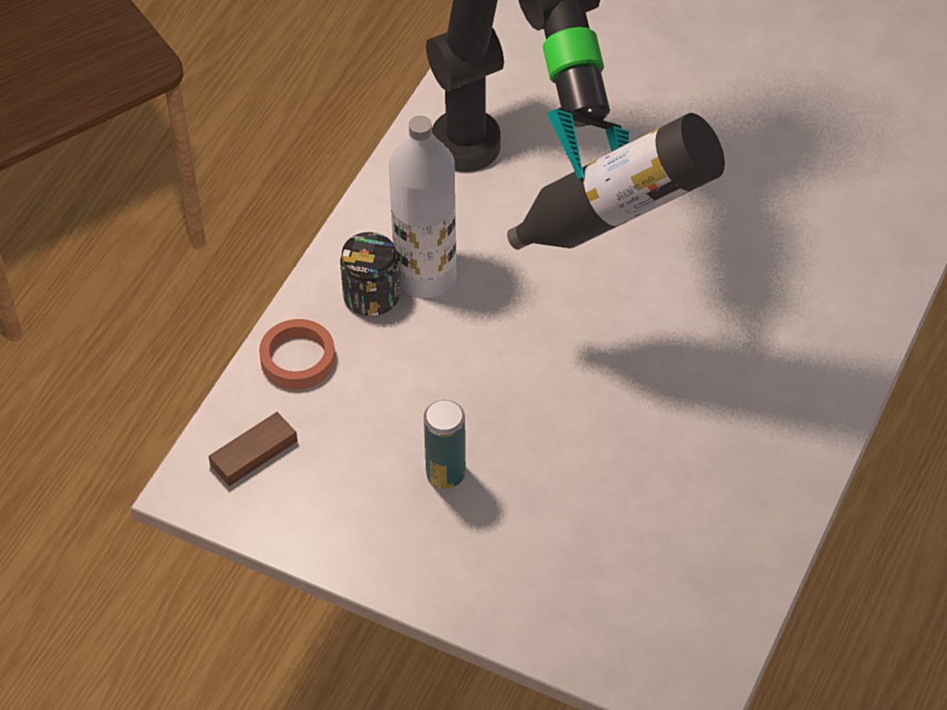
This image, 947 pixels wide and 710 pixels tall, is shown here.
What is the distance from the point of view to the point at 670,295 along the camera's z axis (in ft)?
10.113

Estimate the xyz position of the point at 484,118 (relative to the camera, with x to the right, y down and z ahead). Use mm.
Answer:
(15, -342, 3182)

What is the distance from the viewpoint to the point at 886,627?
3.598 m

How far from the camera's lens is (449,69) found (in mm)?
3049

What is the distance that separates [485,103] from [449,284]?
28.0 centimetres

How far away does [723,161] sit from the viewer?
273.0 centimetres

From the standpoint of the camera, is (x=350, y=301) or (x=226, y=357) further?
(x=226, y=357)

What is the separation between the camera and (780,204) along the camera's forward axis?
3.180 meters

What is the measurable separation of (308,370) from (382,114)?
139.3 cm

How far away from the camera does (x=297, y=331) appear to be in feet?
9.946

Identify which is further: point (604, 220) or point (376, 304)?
point (376, 304)

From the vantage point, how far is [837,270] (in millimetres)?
3107

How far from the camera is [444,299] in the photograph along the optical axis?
3.081 metres

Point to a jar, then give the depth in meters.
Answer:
[370,274], 2.986 meters

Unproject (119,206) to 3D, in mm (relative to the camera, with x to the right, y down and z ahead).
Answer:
(-666, -280, 4145)

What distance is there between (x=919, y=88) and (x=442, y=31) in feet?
4.409

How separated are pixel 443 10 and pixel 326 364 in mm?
1634

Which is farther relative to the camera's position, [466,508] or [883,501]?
[883,501]
